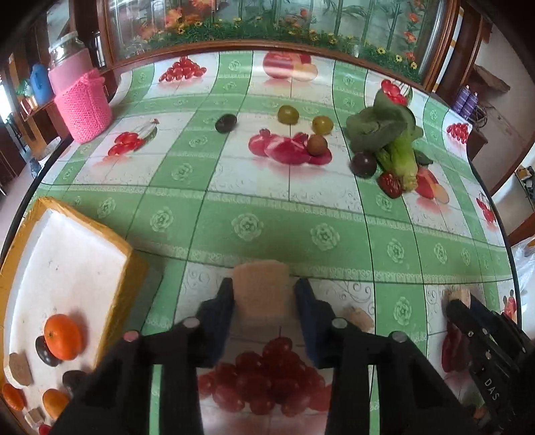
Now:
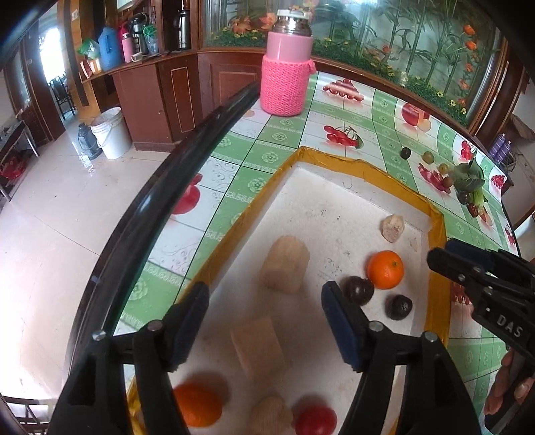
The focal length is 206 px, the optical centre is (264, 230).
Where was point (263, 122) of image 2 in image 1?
[69, 158]
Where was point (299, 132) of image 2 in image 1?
[86, 158]
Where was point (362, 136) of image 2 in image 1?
[165, 125]
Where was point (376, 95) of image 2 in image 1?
[222, 58]
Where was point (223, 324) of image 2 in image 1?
out of view
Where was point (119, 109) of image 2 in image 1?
[60, 138]
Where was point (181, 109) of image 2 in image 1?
hidden
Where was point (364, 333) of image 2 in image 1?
on the gripper
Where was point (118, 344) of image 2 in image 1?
on the gripper
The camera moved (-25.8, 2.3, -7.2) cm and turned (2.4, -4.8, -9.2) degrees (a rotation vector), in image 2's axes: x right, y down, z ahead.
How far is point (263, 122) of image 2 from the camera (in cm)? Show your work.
Match in image 1: (69, 158)
Lens distortion: too large to triangulate
Estimated depth ≈ 28.9 cm
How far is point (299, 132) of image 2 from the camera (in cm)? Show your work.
Match in image 1: (86, 158)
Lens distortion: too large to triangulate
Estimated depth ≈ 28.2 cm
